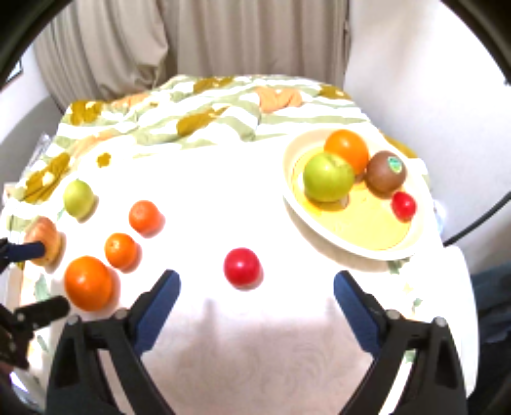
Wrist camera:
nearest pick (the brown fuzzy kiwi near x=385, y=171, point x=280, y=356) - Point x=280, y=356
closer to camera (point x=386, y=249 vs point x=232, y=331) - Point x=232, y=331
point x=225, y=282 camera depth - 6.5 inches
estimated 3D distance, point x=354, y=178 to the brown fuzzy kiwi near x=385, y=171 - 2.2 inches
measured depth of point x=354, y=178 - 6.7 inches
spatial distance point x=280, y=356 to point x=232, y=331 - 1.8 inches
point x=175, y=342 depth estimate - 5.2 inches
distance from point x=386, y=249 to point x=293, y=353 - 5.3 inches
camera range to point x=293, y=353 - 5.1 inches
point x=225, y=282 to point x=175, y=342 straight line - 2.9 inches
